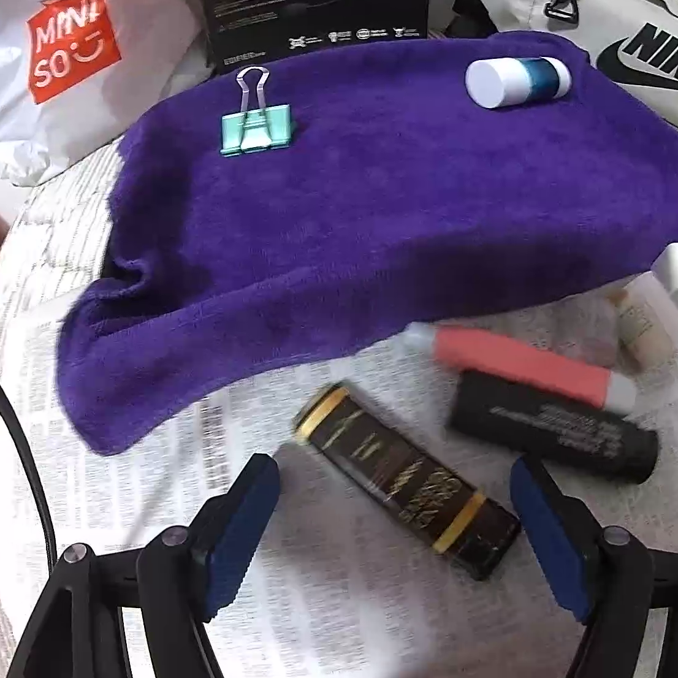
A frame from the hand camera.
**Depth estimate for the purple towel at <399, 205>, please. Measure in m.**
Roughly 0.163 m.

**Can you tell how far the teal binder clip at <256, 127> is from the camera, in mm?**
Roughly 178 mm.

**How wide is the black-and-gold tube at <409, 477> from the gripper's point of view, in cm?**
Roughly 2.1 cm.

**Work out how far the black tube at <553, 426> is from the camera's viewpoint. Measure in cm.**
Roughly 11.3 cm.

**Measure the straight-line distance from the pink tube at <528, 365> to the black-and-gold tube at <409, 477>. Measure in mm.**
Roughly 55 mm.

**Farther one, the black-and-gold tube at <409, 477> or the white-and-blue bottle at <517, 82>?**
The white-and-blue bottle.

